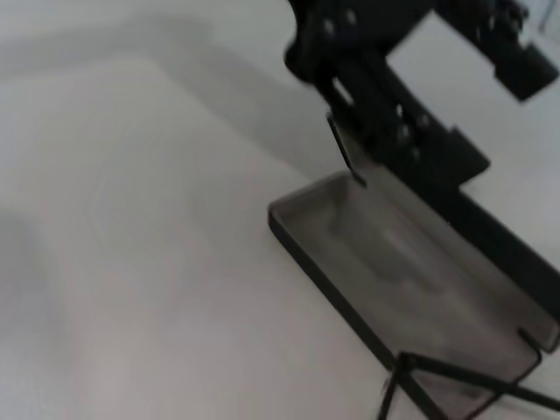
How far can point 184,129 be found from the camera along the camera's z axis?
39.0 cm

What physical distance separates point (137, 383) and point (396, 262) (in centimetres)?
16.5

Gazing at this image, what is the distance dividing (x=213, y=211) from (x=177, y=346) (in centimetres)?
9.5

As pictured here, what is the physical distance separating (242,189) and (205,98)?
9.8cm

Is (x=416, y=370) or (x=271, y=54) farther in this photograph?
(x=271, y=54)

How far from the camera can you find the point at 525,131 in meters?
0.42

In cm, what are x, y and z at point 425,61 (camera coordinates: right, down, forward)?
(12.4, -13.3, 47.3)

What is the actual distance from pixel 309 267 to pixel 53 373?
14.7 centimetres

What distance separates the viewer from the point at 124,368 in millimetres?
273

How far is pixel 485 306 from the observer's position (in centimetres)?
31.4

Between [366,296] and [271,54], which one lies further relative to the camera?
[271,54]

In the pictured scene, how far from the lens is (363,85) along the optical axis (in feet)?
0.71

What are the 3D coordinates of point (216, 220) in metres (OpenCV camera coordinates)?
(-0.045, 0.006, 0.341)

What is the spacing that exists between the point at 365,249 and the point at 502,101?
0.21m

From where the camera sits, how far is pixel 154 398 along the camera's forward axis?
0.27 meters

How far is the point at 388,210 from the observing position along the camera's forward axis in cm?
35.4

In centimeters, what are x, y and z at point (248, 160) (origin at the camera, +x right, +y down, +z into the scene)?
(-2.7, -3.6, 37.6)

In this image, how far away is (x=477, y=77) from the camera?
1.524ft

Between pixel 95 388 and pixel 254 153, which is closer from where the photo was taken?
pixel 95 388

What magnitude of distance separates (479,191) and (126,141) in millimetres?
254

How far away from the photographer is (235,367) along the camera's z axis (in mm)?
279
